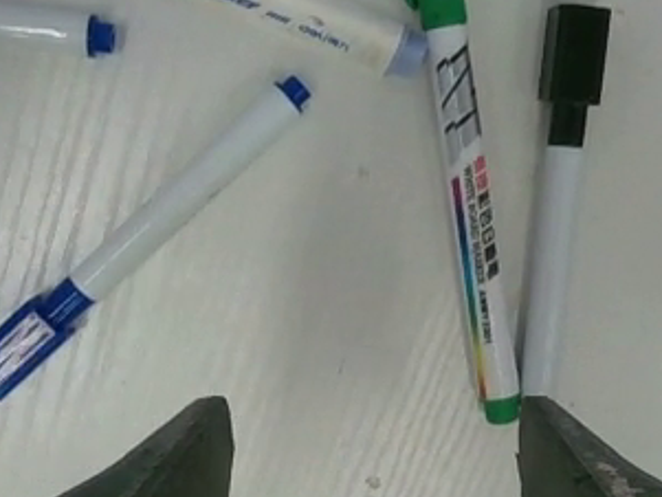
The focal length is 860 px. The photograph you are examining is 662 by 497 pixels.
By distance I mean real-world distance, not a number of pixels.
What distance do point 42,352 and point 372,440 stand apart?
0.276 ft

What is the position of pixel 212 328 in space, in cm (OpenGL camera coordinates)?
(-2.9, -2.0, -21.5)

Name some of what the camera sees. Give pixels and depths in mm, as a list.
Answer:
- black cap (570, 51): 203 mm

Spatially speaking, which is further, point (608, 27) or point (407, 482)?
point (407, 482)

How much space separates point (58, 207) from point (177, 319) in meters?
0.039

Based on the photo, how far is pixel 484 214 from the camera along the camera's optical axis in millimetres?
207

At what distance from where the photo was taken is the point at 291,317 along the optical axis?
8.51 inches

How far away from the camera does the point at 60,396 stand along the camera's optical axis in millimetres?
215

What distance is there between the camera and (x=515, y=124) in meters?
0.214

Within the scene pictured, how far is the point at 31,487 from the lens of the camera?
21.7 centimetres

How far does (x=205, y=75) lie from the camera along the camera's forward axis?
0.684ft

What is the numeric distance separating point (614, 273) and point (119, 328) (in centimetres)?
12.7

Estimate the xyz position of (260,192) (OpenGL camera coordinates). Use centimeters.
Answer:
(-1.7, 1.3, -21.2)

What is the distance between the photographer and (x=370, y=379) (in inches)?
8.63

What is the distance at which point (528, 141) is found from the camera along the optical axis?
21.5 cm
